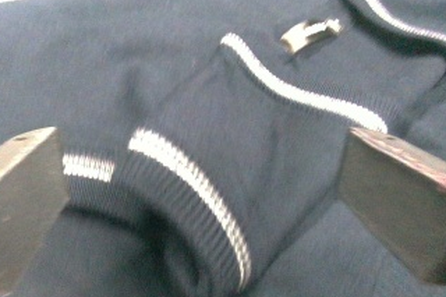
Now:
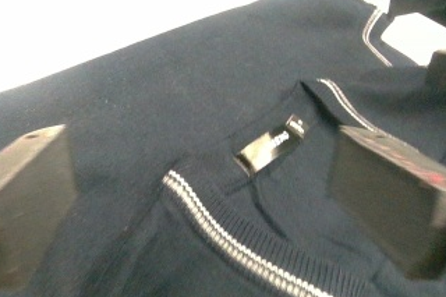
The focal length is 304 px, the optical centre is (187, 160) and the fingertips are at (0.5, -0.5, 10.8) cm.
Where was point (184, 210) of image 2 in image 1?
[238, 64]
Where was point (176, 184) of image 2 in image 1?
[233, 41]
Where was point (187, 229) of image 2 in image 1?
[241, 73]
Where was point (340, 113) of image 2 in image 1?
[374, 18]
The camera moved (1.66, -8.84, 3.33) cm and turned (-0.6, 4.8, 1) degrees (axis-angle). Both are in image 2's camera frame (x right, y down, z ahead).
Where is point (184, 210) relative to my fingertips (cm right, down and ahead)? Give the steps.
Same point in image 1: (238, 64)
Lens distortion: small
Corrected for the turn = (238, 64) rotated by (0.6, -4.8, -1) degrees = (211, 61)
Disparity in y = 61 - 210 = -149 px
Pixels from centre = 61 - 160 = -99 px
Depth = (focal length × move down - pixels from centre × move ahead) / disparity = (304 × (-8.84) - (-99) × 3.33) / (-149) = (-2687.36 - (-329.67)) / (-149) = -2357.69 / (-149) = 15.8 cm
Right of the camera = (x - centre x) × depth / focal length = (184 - 187) × 15.8 / 304 = -0.2 cm
Down from the camera = (y - centre y) × depth / focal length = (210 - 160) × 15.8 / 304 = 2.6 cm
From the fingertips = (right, down, depth) - fingertips = (-0.2, 2.6, 15.8) - (0.5, -0.5, 10.8) = (-0.7, 3.1, 5.0) cm
If I closed now, would that point be between the fingertips? no
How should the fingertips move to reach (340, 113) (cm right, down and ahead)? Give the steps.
Same point in image 1: (374, 18)
Lens distortion: small
Corrected for the turn = (374, 18) rotated by (0.6, -4.8, -1) degrees = (339, 18)
Disparity in y = 18 - 113 = -95 px
Pixels from centre = 18 - 160 = -142 px
Depth = (focal length × move down - pixels from centre × move ahead) / disparity = (304 × (-8.84) - (-142) × 3.33) / (-95) = (-2687.36 - (-472.86)) / (-95) = -2214.5 / (-95) = 23.3 cm
Right of the camera = (x - centre x) × depth / focal length = (340 - 187) × 23.3 / 304 = 11.7 cm
Down from the camera = (y - centre y) × depth / focal length = (113 - 160) × 23.3 / 304 = -3.6 cm
From the fingertips = (right, down, depth) - fingertips = (11.7, -3.6, 23.3) - (0.5, -0.5, 10.8) = (11.2, -3.1, 12.5) cm
If I closed now, would that point be between the fingertips? no
